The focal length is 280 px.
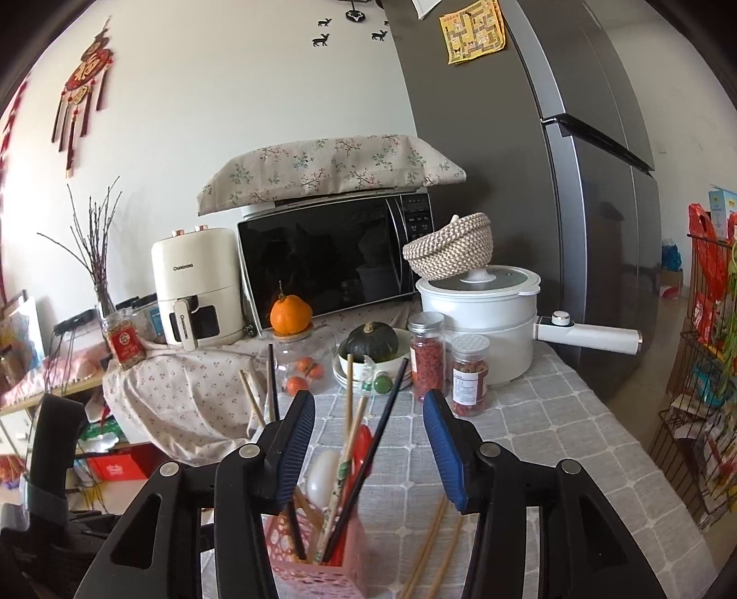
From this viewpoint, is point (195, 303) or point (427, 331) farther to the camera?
point (195, 303)

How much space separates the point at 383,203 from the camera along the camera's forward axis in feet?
1.955

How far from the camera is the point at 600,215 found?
1.424 ft

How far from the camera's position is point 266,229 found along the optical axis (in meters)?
0.534

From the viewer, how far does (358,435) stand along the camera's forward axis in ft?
0.624

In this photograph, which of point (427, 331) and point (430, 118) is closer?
point (427, 331)

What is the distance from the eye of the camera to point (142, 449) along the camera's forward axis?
2.242 ft

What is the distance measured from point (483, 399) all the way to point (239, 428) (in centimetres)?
57.1

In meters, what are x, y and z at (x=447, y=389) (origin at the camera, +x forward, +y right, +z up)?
(0.476, 0.136, -0.115)

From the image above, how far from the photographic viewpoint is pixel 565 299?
0.521m

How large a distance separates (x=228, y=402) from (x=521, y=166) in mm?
887

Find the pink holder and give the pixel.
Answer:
(318,571)

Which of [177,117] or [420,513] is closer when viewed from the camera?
[420,513]

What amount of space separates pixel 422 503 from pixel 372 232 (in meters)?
0.535

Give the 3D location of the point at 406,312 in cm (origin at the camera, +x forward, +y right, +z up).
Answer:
(72.1, 9.3, 2.9)

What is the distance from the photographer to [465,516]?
249 millimetres

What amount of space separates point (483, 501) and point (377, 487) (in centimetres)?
29.5

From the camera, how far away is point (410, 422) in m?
0.425
